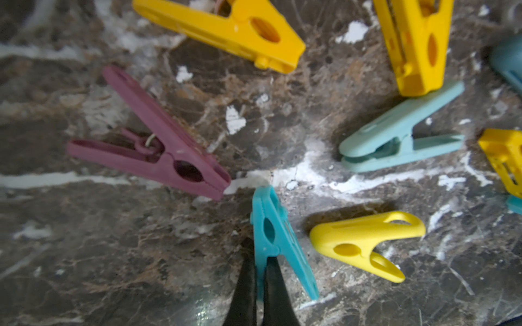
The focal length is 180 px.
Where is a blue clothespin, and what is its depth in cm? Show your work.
Position in the image: (381, 146)
Endpoints: (398, 105), (412, 161)
Apparent size = sqrt((412 - 398)^2 + (161 - 105)^2) = 58 px
Real size ≈ 2.5 cm
Distance = focal length * real size / apparent size = 180 * 2.5 / 58 = 7.8 cm
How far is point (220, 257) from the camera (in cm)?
9.3
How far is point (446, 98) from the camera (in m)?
0.08
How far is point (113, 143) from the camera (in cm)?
7.2
